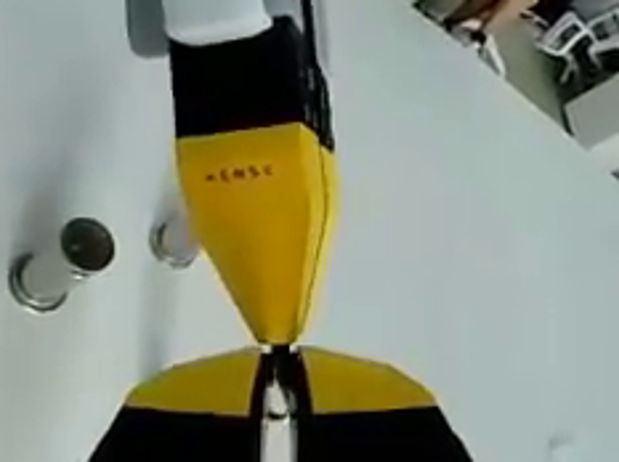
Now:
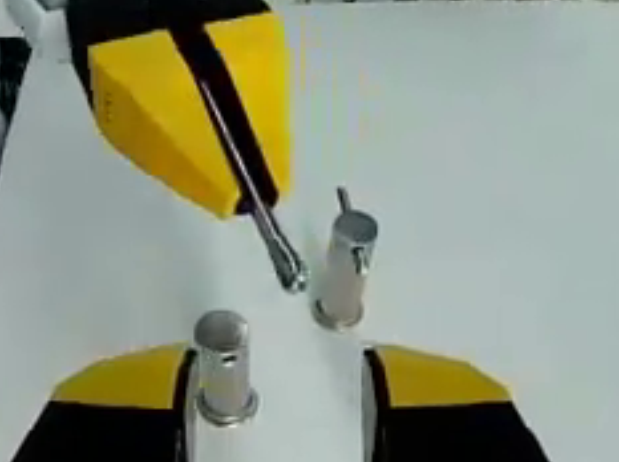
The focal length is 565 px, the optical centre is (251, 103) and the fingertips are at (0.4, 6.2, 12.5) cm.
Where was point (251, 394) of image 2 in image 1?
[65, 294]
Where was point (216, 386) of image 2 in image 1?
[41, 275]
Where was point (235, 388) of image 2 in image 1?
[60, 285]
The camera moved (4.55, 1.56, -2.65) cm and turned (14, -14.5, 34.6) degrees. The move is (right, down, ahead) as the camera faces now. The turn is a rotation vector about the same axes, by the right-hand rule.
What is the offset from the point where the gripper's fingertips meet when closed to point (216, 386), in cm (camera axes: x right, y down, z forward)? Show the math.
Same point in image 1: (41, 275)
Lens distortion: large, but it mostly cancels out here
With the camera's turn undone = (41, 275) rotated by (-14, 14.5, -34.6) degrees = (356, 483)
Disparity in x = 356 − 216 = 140 px
Pixels from centre = 356 − 251 = 105 px
Depth = (focal length × move right − pixels from centre × move ahead) ÷ disparity = (565 × 4.55 − 105 × (-2.65)) ÷ 140 = (2570.75 − (-278.25)) ÷ 140 = 2849 ÷ 140 = 20.4 cm
Right of the camera ≈ -1.4 cm
Down from the camera ≈ 11.2 cm
Offset = (right, down, depth) − fingertips = (-1.4, 11.2, 20.4) − (0.4, 6.2, 12.5) = (-1.8, 5.0, 7.9) cm
Would closing now pinch that exact spot? no
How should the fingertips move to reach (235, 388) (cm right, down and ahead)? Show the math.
Same point in image 1: (60, 285)
Lens distortion: large, but it mostly cancels out here
With the camera's turn undone = (60, 285) rotated by (-14, 14.5, -34.6) degrees = (380, 484)
Disparity in x = 380 − 235 = 145 px
Pixels from centre = 380 − 251 = 129 px
Depth = (focal length × move right − pixels from centre × move ahead) ÷ disparity = (565 × 4.55 − 129 × (-2.65)) ÷ 145 = (2570.75 − (-341.85)) ÷ 145 = 2912.6 ÷ 145 = 20.1 cm
Right of the camera ≈ -0.6 cm
Down from the camera ≈ 11.2 cm
Offset = (right, down, depth) − fingertips = (-0.6, 11.2, 20.1) − (0.4, 6.2, 12.5) = (-1.0, 5.0, 7.6) cm
Would closing now pinch that exact spot? no
